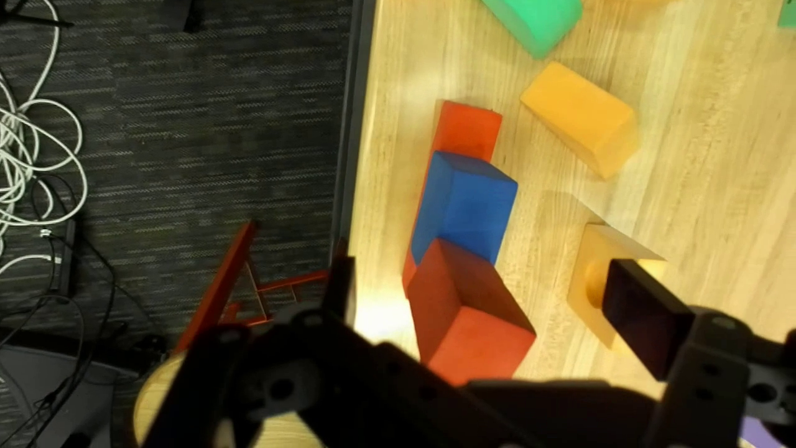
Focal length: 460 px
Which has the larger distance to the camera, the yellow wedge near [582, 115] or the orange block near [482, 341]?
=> I'd go with the yellow wedge.
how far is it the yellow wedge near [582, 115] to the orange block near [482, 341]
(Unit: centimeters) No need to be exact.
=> roughly 20 centimeters
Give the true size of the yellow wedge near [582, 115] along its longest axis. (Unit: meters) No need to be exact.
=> Maybe 0.10 meters.
